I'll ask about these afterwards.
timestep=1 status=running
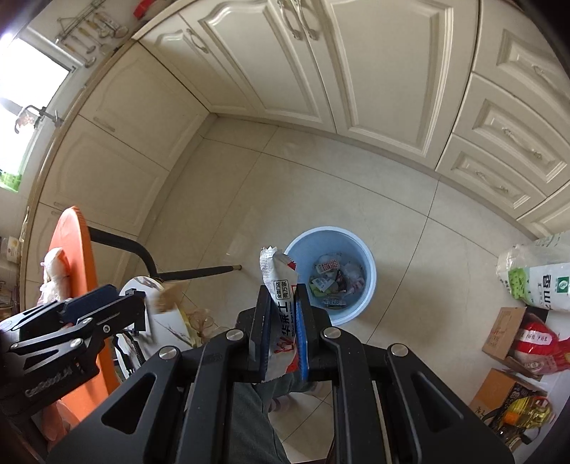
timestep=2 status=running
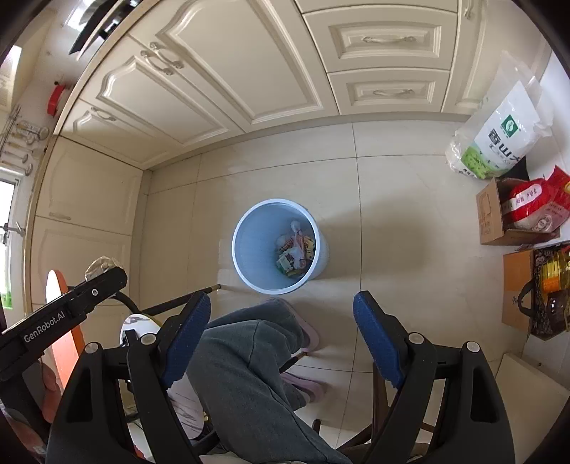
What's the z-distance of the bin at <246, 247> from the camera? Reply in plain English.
0.649 meters.
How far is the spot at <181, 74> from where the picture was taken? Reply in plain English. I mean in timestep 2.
Close to 0.504 meters.
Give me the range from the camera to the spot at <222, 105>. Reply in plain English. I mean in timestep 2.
About 0.686 meters from the camera.
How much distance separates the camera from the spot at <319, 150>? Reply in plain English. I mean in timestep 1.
Its depth is about 0.891 meters.
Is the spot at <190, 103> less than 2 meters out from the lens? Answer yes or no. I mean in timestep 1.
Yes.
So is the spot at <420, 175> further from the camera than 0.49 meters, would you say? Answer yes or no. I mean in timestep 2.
Yes.
